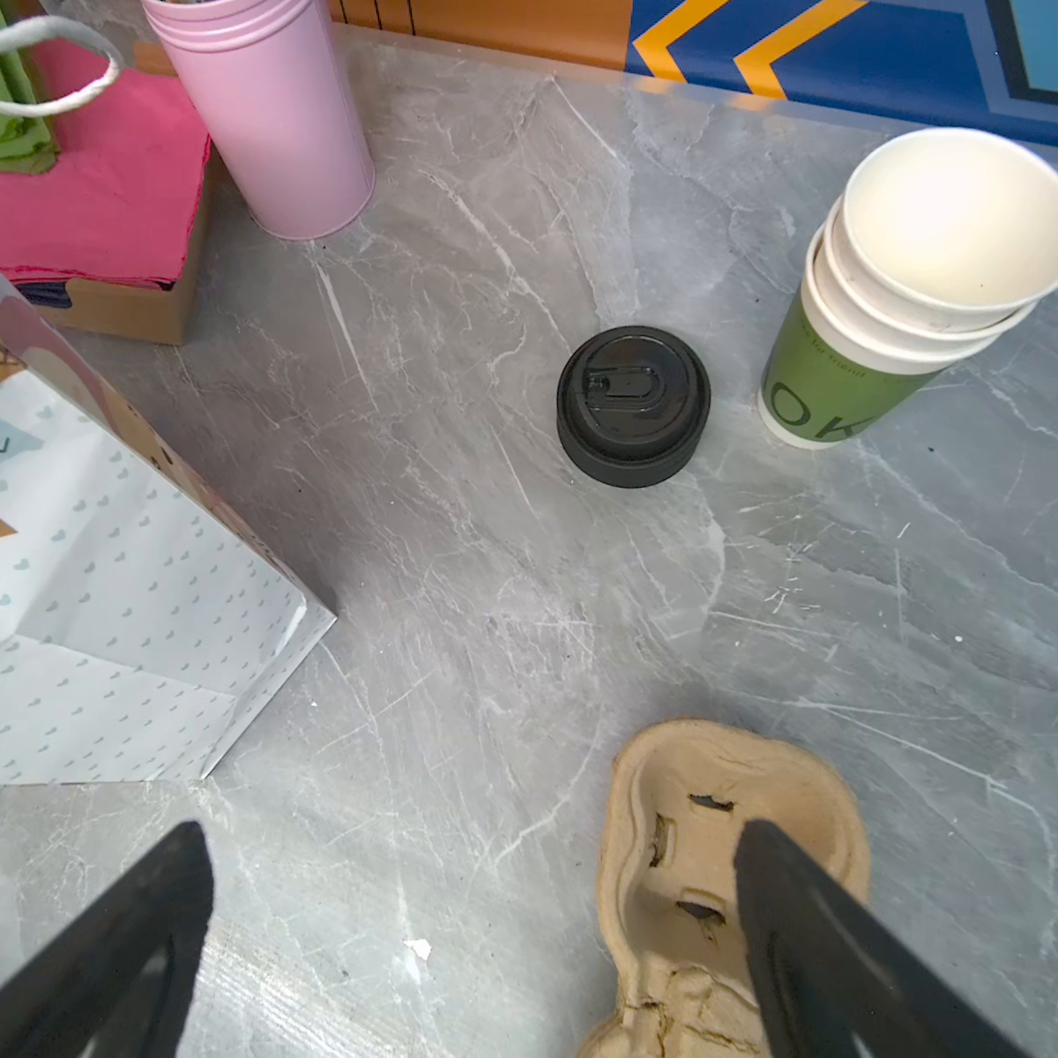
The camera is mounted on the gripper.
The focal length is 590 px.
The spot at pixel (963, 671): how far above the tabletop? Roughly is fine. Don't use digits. Zero centimetres.
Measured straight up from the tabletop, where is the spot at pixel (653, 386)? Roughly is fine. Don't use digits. Four centimetres.
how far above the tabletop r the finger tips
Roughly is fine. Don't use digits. Twenty-four centimetres.
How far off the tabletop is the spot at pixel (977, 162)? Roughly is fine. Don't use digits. Fourteen centimetres.
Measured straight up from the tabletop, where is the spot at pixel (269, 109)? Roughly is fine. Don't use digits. Ten centimetres.
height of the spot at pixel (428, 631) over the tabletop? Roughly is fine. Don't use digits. Zero centimetres.
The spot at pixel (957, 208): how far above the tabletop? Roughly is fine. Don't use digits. Fourteen centimetres.
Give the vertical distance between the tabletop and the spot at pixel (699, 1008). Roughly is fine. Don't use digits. Six centimetres.
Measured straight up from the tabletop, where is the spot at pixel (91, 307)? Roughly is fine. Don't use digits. Five centimetres.
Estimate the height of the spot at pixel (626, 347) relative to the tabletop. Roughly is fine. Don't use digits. Four centimetres.
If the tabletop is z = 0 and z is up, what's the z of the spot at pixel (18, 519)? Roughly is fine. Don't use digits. Twenty-two centimetres.
